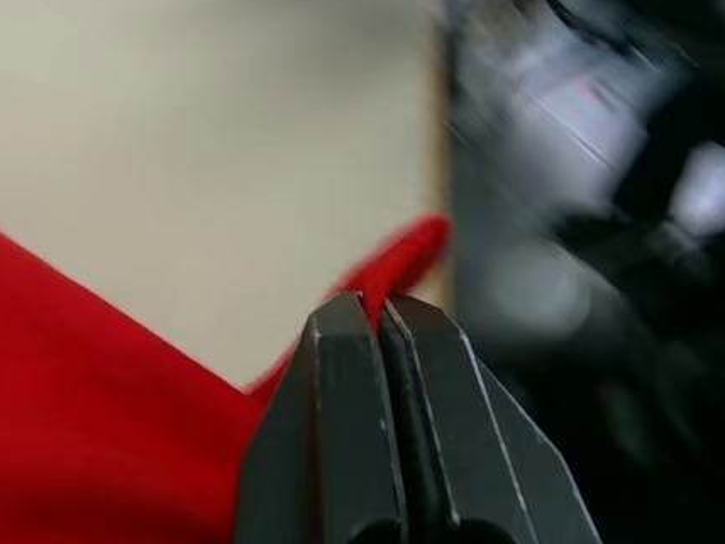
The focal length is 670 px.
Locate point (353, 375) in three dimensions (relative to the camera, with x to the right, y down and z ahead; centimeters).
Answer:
(-0.1, 1.1, 7.0)

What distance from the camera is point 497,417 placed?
0.067 m

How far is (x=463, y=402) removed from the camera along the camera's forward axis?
68 millimetres

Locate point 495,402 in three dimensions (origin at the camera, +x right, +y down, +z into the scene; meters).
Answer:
(0.013, 0.013, 0.069)

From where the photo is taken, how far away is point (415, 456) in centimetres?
6.5

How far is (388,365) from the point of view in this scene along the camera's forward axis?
76 millimetres

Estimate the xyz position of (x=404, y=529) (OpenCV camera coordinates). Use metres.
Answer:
(0.003, 0.022, 0.059)

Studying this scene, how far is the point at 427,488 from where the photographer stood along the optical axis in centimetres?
6.2

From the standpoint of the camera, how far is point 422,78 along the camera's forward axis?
31.0 centimetres

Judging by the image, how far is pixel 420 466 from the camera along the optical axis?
64mm

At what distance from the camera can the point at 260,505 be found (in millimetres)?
60

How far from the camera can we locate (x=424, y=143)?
28.3cm
